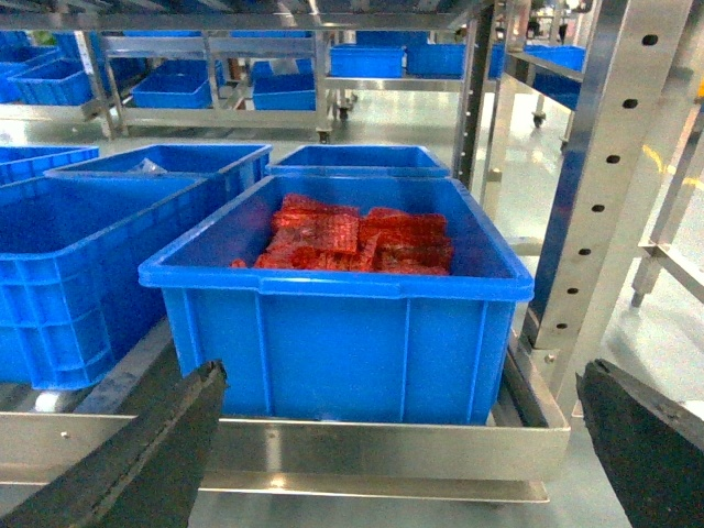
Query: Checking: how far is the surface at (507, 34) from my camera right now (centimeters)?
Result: Approx. 102.3 centimeters
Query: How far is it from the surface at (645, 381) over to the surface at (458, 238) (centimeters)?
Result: Approx. 64.2 centimeters
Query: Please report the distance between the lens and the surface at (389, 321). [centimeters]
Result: Approx. 39.5 centimeters
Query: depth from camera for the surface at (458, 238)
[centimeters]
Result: Approx. 67.3 centimeters
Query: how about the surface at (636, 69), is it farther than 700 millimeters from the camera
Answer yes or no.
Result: No
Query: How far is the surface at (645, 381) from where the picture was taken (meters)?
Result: Approx. 0.973 meters
